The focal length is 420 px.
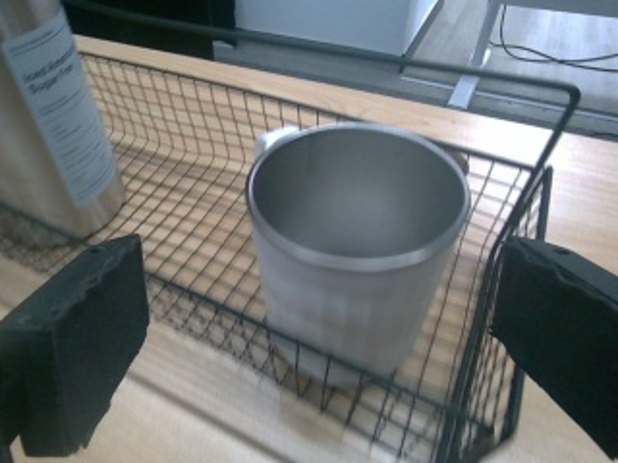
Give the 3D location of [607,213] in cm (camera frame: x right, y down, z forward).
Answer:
(20.7, -1.3, 30.3)

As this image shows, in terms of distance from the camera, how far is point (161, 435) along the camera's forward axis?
19.9 cm

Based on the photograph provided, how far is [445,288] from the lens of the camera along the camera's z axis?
259 mm

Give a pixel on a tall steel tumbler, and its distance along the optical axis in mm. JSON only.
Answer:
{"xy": [20, 107], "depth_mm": 205}

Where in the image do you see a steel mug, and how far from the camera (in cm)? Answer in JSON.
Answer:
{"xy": [358, 240], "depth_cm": 23.0}

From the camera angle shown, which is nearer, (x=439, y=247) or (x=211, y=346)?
(x=439, y=247)

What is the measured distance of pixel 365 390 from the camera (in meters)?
0.215

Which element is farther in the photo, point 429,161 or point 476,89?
point 476,89

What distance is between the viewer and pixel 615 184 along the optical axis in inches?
12.77

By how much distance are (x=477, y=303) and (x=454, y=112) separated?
208 millimetres

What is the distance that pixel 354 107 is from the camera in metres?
0.398

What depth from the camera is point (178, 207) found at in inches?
11.96

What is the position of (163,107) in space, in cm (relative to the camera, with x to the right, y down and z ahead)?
(-14.2, -12.1, 39.9)

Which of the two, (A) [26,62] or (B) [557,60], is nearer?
(A) [26,62]

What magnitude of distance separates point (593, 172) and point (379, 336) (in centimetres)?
26.2

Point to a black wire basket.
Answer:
[528, 85]

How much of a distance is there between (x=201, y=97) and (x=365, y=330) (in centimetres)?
32.5

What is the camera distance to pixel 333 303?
15.7 cm

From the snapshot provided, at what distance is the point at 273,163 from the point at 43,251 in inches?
7.57

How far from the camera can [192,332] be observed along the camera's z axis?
0.236m
